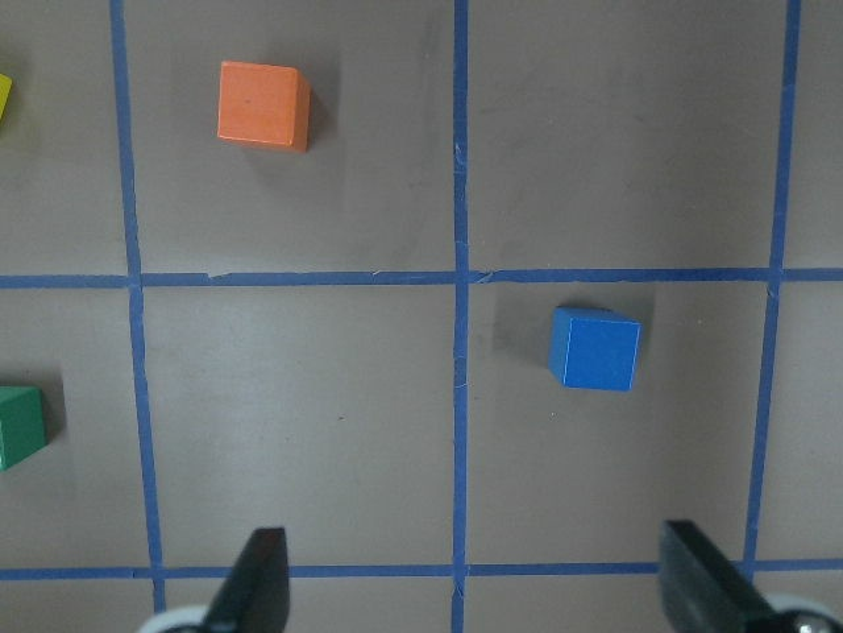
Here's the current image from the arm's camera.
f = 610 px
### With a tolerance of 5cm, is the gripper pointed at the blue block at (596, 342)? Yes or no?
No.

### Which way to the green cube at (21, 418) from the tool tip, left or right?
Left.

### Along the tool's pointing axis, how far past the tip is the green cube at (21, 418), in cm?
Approx. 28.8cm.

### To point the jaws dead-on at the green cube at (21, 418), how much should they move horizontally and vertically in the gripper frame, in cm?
31.1cm to the left, 4.4cm down.

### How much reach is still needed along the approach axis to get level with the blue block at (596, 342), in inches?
Approx. 10.4in.

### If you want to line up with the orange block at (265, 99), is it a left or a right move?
Left.

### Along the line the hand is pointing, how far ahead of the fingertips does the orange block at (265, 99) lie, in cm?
Approx. 24.8cm.

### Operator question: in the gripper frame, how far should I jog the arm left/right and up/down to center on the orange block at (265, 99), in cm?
11.5cm to the left, 17.5cm up.

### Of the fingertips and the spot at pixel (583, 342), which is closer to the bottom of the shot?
The fingertips.

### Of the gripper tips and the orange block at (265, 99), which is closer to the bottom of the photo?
The gripper tips.

